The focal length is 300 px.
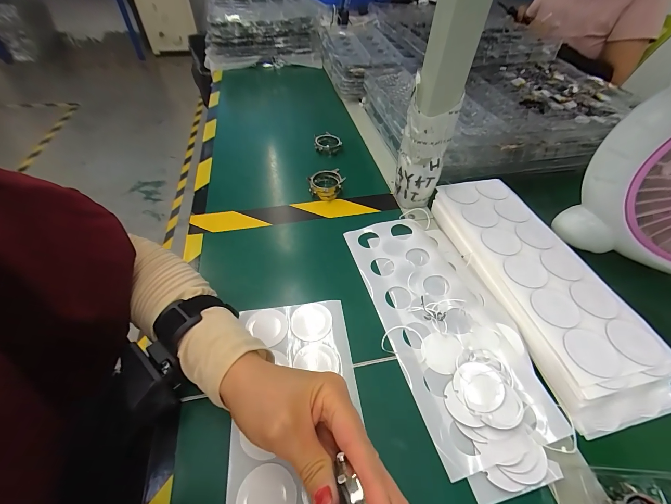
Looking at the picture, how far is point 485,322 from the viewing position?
0.307m

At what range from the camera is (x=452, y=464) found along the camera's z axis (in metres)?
0.237

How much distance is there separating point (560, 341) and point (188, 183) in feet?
5.895

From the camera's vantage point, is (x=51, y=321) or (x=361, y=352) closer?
(x=51, y=321)

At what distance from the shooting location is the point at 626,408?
269 millimetres

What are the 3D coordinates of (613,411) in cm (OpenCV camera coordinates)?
(24.9, 14.3, 26.7)

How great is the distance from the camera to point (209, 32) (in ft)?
2.525

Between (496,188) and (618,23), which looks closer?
(496,188)

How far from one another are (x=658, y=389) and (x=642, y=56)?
48.26 inches

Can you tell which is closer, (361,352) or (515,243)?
(361,352)

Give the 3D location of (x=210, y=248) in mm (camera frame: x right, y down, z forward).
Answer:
(-173, -5, 411)

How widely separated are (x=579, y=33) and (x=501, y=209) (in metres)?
1.055

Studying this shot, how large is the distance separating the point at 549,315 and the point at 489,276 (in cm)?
6.5

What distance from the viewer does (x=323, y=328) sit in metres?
0.316

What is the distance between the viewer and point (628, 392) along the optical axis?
0.271m

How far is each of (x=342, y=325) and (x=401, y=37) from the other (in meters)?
0.700

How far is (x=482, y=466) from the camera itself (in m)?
0.233

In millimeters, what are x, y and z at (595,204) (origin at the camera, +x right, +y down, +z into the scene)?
(317, -57, 362)

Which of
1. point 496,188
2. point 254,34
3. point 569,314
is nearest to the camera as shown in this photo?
point 569,314

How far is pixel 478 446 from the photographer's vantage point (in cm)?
24.2

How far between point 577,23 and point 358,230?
118.1 centimetres

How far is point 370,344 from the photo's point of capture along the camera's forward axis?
30.5 centimetres

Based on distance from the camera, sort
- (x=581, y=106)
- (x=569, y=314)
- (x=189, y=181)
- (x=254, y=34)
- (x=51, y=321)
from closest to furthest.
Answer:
(x=51, y=321)
(x=569, y=314)
(x=581, y=106)
(x=254, y=34)
(x=189, y=181)
